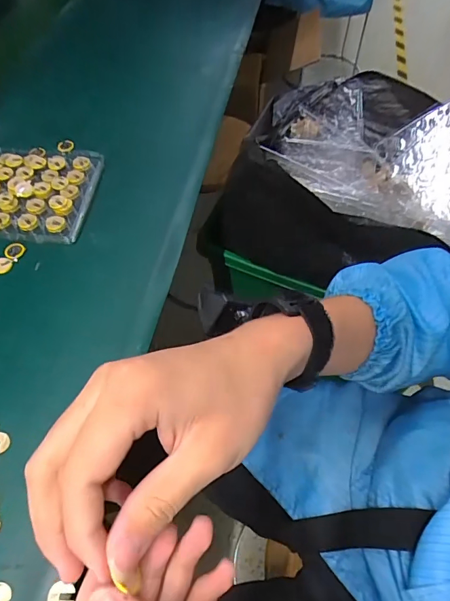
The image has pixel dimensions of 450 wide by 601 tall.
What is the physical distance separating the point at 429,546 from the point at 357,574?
0.341 feet

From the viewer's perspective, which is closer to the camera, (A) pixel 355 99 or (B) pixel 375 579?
(B) pixel 375 579

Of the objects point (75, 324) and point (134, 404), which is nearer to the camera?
point (134, 404)

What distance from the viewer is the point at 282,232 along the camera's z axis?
53.3cm

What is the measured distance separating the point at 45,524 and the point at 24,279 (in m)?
0.284

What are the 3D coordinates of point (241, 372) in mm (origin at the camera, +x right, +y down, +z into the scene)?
(8, 37, 198)

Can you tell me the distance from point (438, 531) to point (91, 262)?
37.7 cm

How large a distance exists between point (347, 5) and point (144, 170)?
1731mm

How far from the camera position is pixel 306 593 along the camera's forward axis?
372 mm

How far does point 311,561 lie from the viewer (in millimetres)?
387

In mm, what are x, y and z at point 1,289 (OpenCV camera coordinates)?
(-223, -11, 381)

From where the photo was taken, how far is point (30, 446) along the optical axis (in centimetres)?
29.5

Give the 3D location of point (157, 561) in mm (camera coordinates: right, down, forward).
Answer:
(-33, 125, 178)

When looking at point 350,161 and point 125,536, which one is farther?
point 350,161

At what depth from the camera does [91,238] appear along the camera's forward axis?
0.427 m

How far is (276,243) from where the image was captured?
0.554m

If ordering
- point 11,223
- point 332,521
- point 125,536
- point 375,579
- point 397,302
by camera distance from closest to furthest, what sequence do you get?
point 125,536
point 397,302
point 375,579
point 332,521
point 11,223

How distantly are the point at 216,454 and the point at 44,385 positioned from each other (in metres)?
0.210

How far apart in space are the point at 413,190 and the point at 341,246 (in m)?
0.294

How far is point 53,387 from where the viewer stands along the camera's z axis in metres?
0.327

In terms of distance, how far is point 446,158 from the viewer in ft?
2.290

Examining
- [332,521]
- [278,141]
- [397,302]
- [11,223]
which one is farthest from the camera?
[278,141]

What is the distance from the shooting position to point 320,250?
52.5cm
